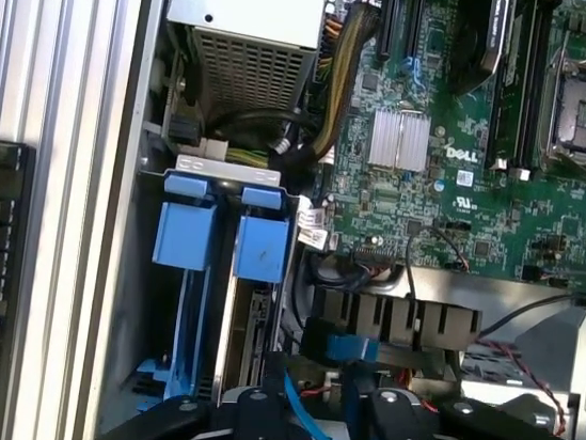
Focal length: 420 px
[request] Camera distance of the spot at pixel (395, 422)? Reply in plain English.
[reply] Somewhere near 0.093 meters.
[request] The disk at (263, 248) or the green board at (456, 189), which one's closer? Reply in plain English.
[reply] The disk is closer to the camera.
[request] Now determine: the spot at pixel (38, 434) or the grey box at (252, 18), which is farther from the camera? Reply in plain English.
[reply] I think the spot at pixel (38, 434).
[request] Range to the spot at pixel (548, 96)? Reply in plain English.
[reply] Close to 0.347 meters.
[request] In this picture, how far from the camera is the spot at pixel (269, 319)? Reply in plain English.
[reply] About 0.187 meters from the camera.
